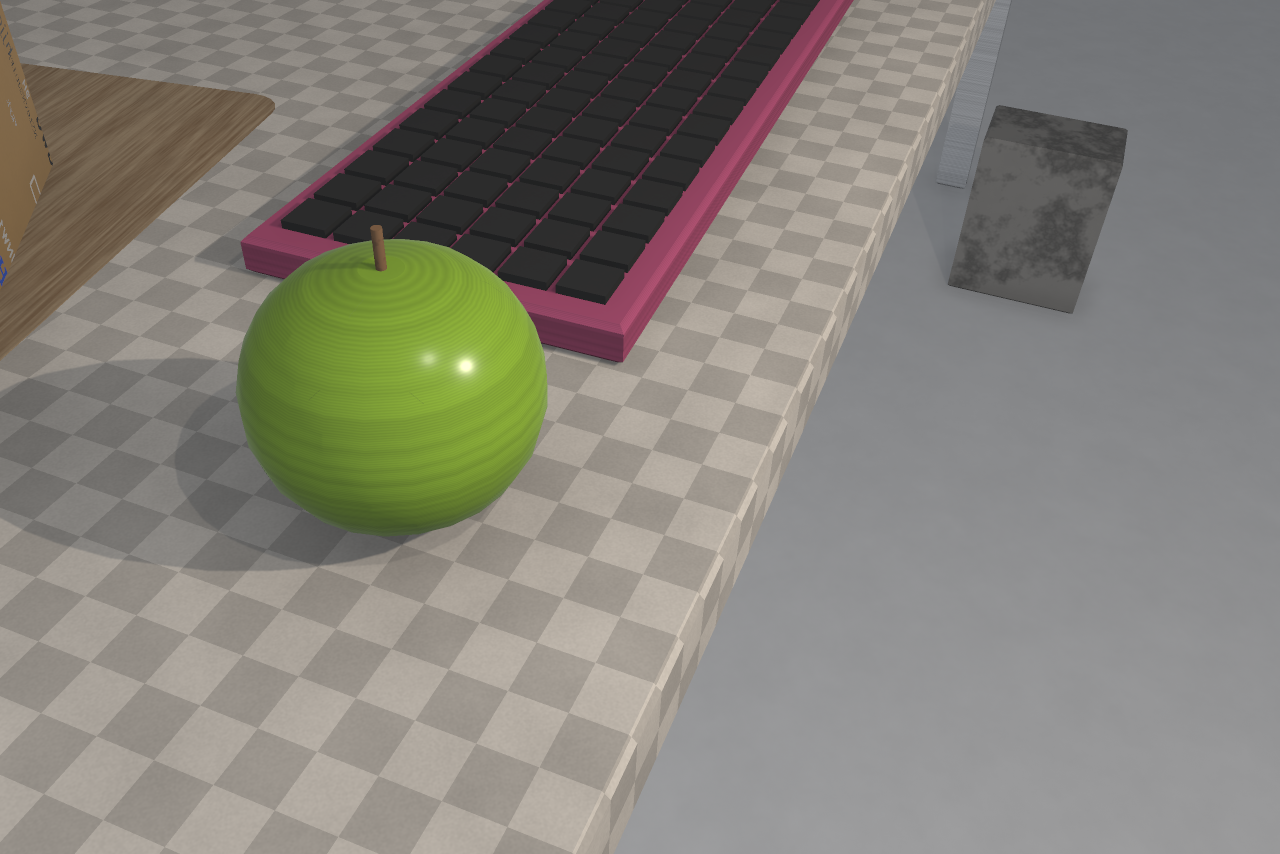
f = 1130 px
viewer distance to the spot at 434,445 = 24.1 centimeters
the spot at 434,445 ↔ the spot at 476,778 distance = 6.9 centimeters
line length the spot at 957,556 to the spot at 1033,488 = 16.6 centimeters
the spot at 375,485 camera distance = 24.2 centimeters
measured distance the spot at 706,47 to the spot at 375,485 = 30.9 centimeters
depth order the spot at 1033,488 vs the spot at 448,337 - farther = The spot at 1033,488
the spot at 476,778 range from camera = 22.8 centimeters
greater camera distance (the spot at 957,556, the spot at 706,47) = The spot at 957,556
